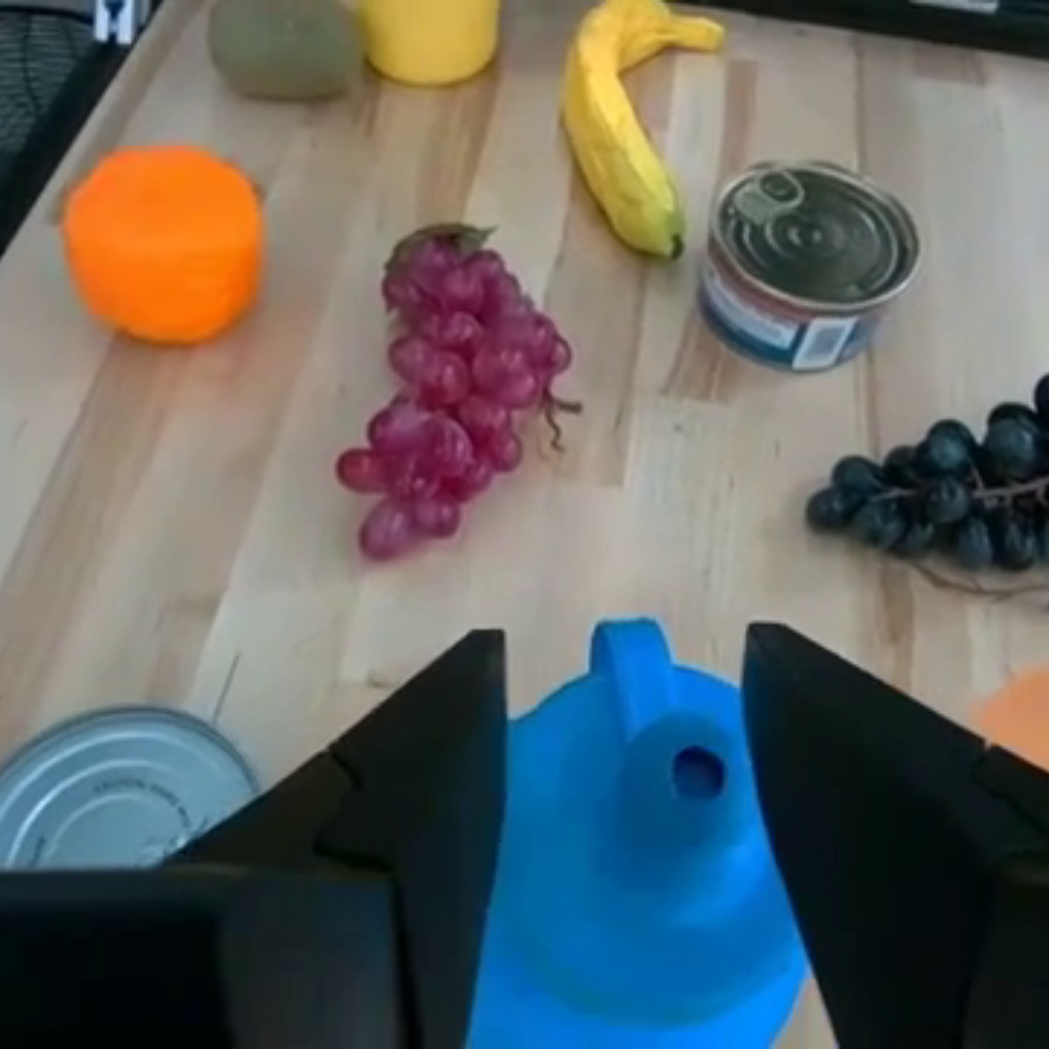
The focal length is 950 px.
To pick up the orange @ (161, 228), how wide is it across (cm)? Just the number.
6.7
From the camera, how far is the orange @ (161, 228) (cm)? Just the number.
34.2
